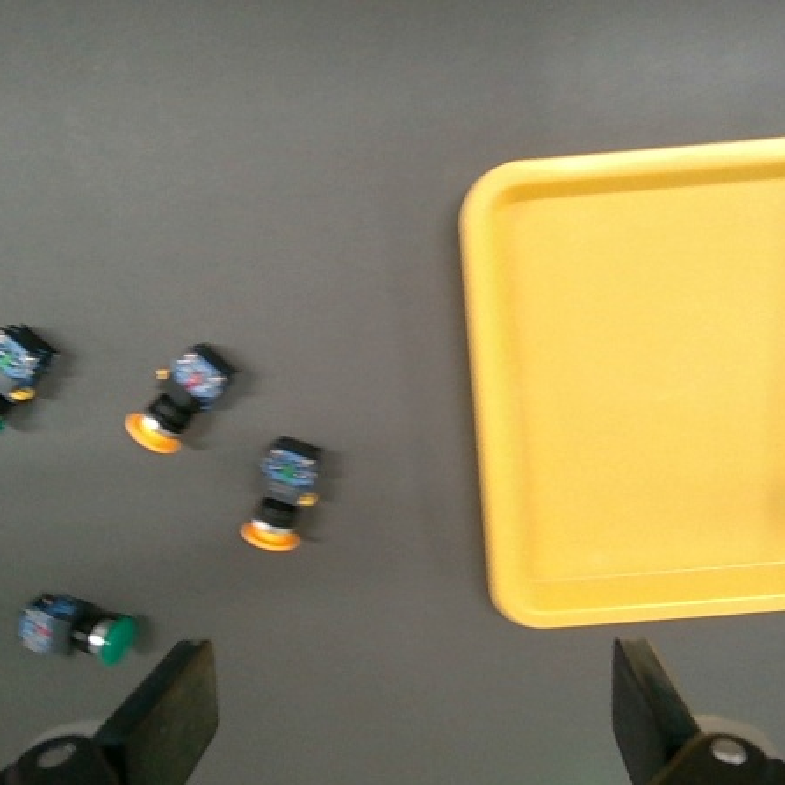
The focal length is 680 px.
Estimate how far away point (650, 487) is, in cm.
50.7
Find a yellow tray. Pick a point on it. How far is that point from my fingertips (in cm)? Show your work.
Where the fingertips would meet: pixel (401, 671), depth ≈ 16.4 cm
Yellow tray: pixel (673, 302), depth ≈ 46.9 cm
Ahead = object depth - fingertip depth = 46.9 - 16.4 = 30.5 cm
Right of the fingertips ≈ 16.8 cm
Down from the fingertips ≈ -14.4 cm
Straight-line distance = √(ahead² + right² + down²) = √(30.5² + 16.8² + (-14.4)²) = 37.7 cm
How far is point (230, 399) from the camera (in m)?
0.50
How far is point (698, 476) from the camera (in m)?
0.50
